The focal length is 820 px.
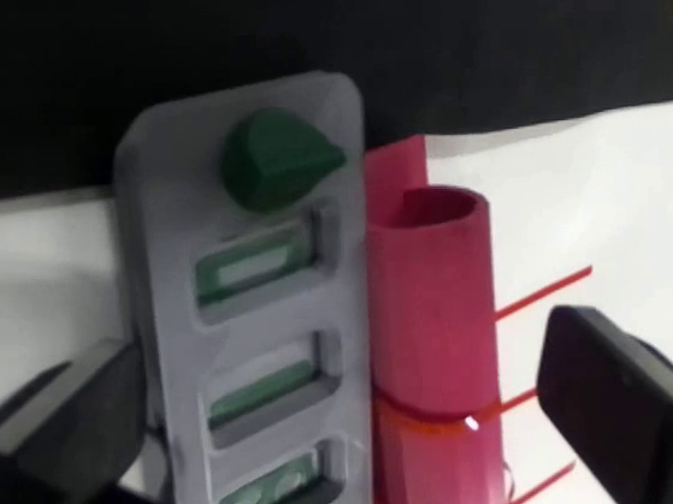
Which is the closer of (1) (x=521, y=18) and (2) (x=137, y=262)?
(2) (x=137, y=262)

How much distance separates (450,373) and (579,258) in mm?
100

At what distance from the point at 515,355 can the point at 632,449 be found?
0.329 feet

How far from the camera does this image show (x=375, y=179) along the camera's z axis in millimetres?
178

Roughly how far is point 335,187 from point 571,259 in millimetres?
124

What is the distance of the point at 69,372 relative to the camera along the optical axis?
0.123m

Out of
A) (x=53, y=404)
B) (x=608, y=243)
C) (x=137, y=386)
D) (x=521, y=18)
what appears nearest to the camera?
(x=53, y=404)

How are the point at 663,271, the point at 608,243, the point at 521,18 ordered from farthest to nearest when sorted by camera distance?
the point at 663,271, the point at 608,243, the point at 521,18

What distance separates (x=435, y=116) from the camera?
0.189m

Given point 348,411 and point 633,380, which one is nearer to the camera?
point 633,380

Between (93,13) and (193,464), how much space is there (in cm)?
7.8

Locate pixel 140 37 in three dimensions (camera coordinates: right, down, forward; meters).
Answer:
(-0.031, -0.035, 0.129)

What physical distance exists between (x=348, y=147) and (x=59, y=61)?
55 mm

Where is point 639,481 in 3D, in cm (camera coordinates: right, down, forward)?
(4.5, 3.5, 14.1)

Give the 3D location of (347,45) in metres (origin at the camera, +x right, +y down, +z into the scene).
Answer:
(0.002, -0.041, 0.165)

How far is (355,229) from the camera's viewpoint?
15.9cm

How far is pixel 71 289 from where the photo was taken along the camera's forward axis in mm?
131

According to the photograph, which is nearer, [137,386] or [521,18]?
[137,386]

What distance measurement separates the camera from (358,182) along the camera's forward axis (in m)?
0.156

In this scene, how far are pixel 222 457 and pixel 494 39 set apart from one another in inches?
4.53

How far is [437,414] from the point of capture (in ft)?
0.578

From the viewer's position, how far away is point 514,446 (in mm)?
253

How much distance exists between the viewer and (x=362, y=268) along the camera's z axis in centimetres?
16.3
